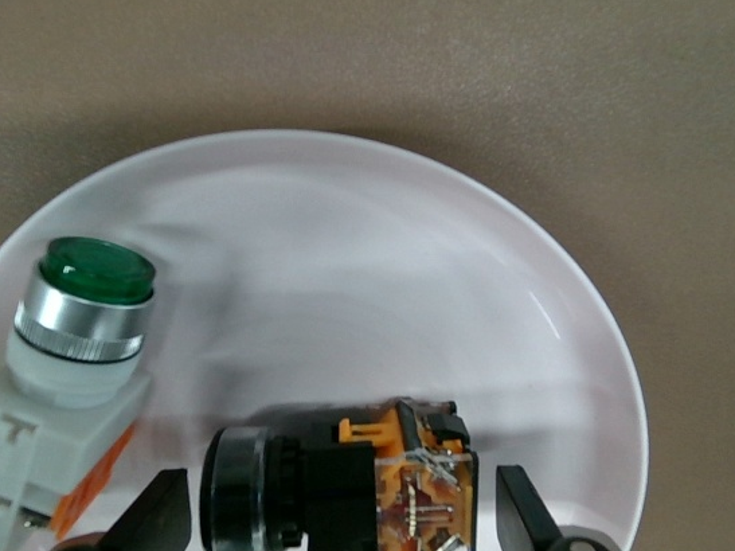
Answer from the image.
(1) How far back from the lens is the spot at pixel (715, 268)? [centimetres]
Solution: 13.8
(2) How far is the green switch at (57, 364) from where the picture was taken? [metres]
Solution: 0.112
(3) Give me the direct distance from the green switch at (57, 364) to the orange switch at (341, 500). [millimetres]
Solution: 71
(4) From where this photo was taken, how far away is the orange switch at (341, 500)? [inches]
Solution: 4.9
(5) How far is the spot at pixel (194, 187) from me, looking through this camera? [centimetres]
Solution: 12.4
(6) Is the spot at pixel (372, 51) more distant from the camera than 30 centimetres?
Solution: No.
